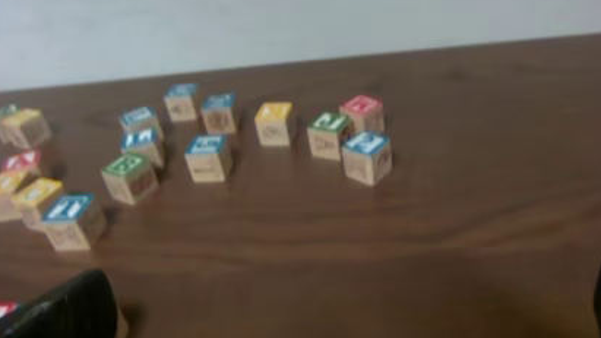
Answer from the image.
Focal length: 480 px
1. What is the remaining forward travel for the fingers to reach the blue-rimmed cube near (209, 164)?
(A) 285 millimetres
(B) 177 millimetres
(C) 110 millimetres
A
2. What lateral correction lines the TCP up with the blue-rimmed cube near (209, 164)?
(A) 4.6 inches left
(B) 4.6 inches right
A
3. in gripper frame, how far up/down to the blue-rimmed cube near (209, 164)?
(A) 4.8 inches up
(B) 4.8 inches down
B
